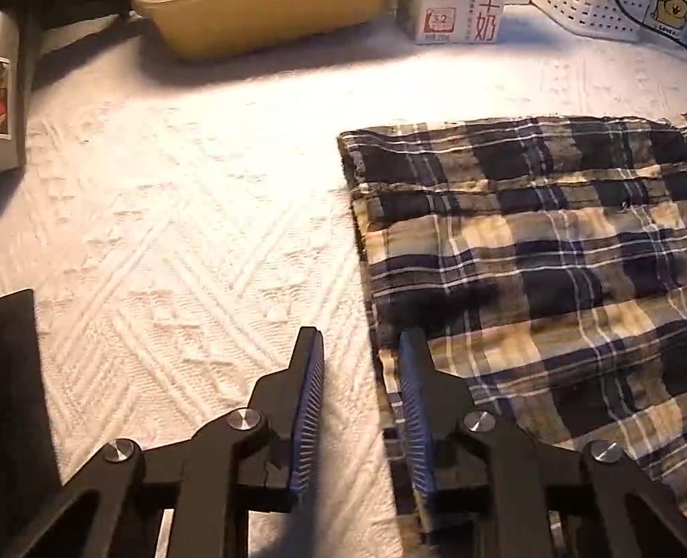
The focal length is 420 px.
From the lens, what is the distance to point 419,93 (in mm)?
205

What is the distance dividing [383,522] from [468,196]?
0.375 ft

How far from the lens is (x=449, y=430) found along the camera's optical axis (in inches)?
3.15

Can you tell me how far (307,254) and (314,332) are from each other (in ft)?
0.13

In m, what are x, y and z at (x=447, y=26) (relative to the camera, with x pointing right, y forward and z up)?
(0.068, 0.231, 0.164)

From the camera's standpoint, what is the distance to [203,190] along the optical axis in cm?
16.5

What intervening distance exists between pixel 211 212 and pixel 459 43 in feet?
0.67

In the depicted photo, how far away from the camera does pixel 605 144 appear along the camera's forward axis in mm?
156

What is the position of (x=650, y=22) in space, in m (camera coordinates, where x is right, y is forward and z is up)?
(0.302, 0.265, 0.242)

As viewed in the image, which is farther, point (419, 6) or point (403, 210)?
point (419, 6)

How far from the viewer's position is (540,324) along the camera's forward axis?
0.409 feet

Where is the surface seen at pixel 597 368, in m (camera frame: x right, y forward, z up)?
(0.082, 0.116, -0.031)

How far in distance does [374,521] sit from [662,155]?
206 millimetres

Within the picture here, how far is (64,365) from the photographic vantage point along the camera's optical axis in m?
0.12

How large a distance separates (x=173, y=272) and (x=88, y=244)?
44 millimetres

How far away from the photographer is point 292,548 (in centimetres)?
10.1

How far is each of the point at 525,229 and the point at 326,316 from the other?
77mm

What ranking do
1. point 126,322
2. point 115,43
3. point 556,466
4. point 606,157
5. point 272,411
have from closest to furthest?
point 556,466
point 272,411
point 126,322
point 606,157
point 115,43

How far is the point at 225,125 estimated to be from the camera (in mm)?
187

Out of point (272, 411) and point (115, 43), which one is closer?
point (272, 411)

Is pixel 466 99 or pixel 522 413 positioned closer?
pixel 522 413

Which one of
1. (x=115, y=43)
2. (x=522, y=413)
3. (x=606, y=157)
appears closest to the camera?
(x=522, y=413)

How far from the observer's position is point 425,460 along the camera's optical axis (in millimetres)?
74
